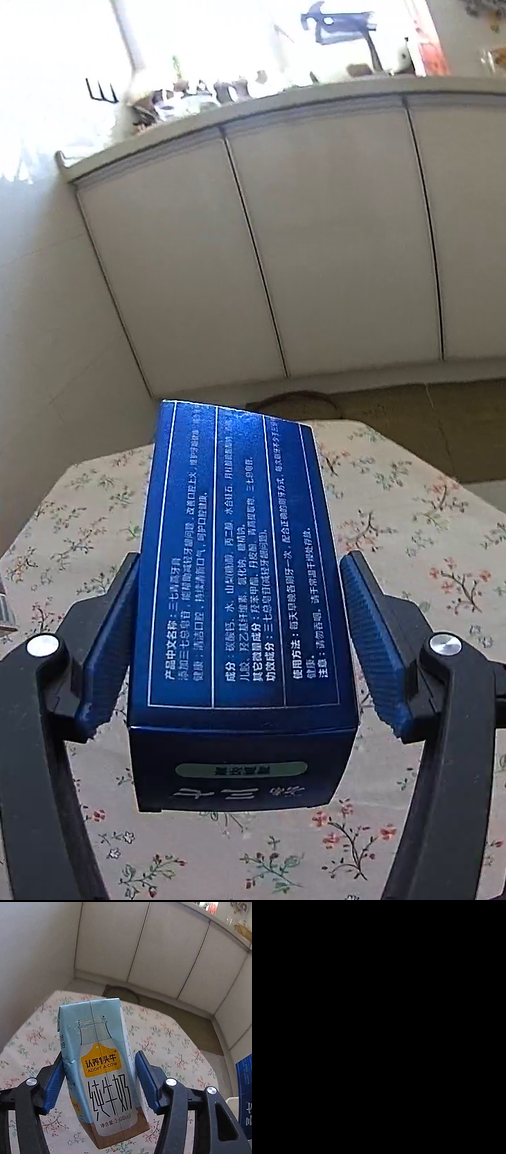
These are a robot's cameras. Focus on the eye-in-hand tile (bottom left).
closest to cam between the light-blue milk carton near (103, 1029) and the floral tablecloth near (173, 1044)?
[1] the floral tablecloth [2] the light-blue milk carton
[2]
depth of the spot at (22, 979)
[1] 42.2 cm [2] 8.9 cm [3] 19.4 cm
[1]
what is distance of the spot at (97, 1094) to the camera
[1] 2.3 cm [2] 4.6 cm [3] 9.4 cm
[3]
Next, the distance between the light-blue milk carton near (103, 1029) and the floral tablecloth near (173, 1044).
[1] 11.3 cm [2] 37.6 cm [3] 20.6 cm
[2]
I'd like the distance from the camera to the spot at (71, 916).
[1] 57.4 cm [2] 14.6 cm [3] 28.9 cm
[1]
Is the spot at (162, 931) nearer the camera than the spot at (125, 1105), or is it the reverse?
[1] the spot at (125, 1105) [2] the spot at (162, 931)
[1]
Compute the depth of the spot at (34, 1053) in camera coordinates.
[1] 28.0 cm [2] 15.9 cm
[1]
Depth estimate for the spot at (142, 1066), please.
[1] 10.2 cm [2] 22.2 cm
[1]
